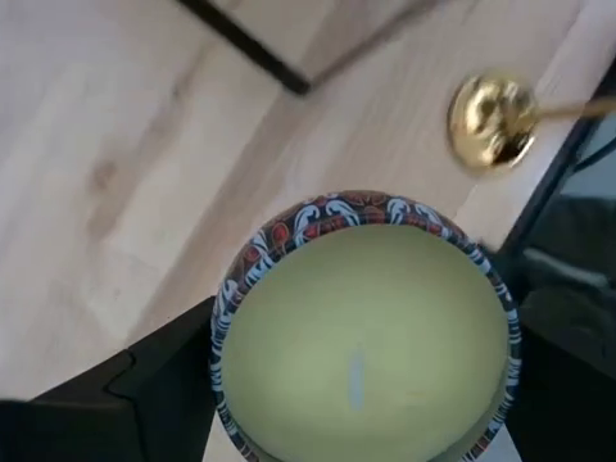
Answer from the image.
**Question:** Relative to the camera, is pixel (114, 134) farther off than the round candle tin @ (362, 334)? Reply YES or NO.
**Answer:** YES

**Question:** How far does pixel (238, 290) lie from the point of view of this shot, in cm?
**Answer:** About 7.9 cm from the camera.

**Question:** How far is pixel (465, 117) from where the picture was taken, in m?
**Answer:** Depth: 0.260 m.

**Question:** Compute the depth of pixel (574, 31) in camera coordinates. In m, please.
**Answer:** Roughly 0.277 m from the viewpoint.

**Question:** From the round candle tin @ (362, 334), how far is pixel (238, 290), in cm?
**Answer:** roughly 2.7 cm

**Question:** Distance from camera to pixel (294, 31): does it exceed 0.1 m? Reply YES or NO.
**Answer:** YES

